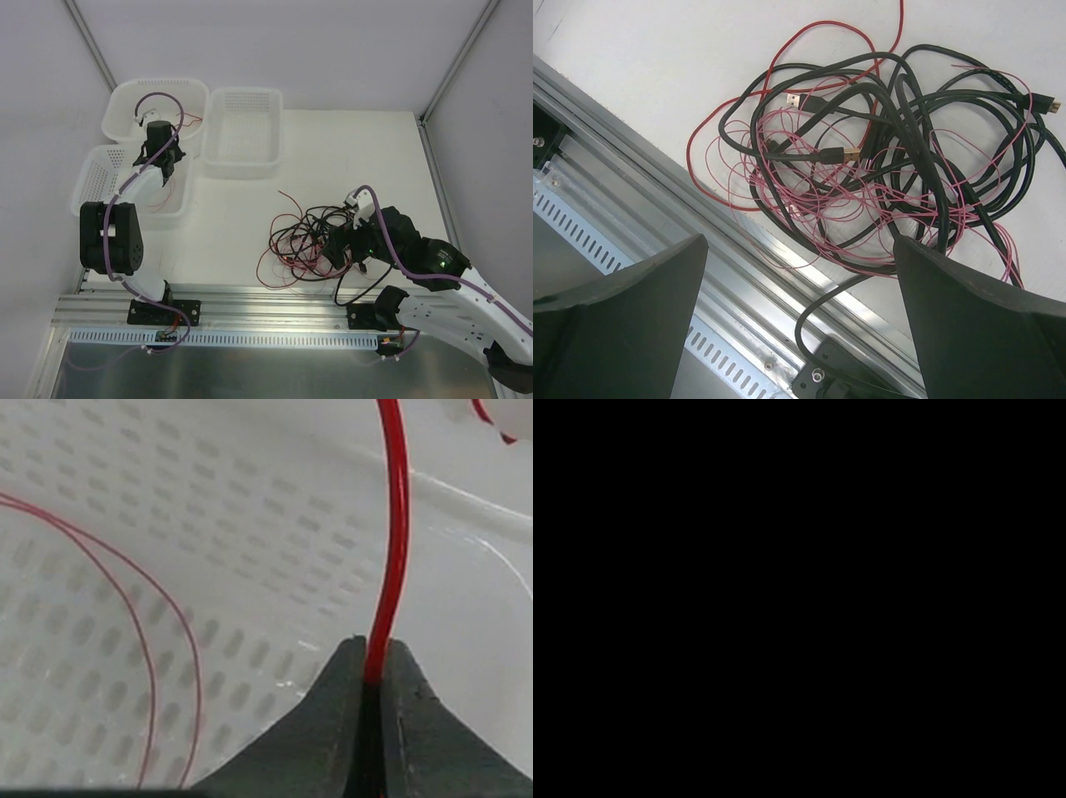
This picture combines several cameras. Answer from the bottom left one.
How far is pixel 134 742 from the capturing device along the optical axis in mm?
266

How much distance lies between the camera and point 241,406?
0.14 meters

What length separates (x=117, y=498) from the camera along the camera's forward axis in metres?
0.25

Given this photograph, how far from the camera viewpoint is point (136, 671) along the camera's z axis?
268mm

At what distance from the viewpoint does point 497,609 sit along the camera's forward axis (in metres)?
0.18

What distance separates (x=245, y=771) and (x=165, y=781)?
0.19 meters

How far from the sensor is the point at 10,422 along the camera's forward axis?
23.2 centimetres

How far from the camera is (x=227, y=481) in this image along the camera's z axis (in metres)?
0.20

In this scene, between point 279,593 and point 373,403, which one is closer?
point 373,403

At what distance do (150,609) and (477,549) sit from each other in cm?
13.1

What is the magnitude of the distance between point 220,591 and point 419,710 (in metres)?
0.17

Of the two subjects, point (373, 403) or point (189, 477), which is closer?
point (373, 403)

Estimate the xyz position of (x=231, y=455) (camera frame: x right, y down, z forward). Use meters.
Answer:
(-0.008, -0.035, 0.188)

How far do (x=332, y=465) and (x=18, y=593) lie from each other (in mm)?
158

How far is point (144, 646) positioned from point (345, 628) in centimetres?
6.9

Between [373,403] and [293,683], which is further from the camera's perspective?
[293,683]

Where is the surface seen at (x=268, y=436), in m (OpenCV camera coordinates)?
(0.001, -0.030, 0.144)

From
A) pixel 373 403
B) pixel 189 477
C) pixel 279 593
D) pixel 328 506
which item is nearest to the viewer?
pixel 373 403

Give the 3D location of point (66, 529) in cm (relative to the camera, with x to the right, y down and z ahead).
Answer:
(-6.6, -2.4, 26.9)

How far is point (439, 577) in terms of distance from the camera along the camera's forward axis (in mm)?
188

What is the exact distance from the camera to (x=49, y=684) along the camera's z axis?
0.871ft

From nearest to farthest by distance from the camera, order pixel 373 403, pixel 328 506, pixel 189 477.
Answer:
pixel 373 403 → pixel 328 506 → pixel 189 477
